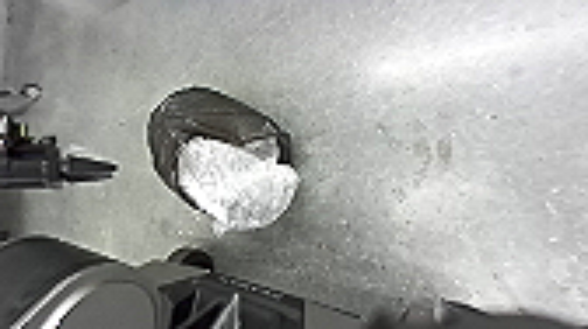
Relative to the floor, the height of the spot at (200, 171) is 22.9 cm.
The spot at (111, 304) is 46.2 cm above the floor.
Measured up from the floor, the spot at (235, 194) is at 19.2 cm.
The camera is 63.2 cm above the floor.
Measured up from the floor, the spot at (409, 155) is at 0.0 cm.
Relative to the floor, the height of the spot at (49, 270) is 49.6 cm.
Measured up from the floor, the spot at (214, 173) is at 21.6 cm.
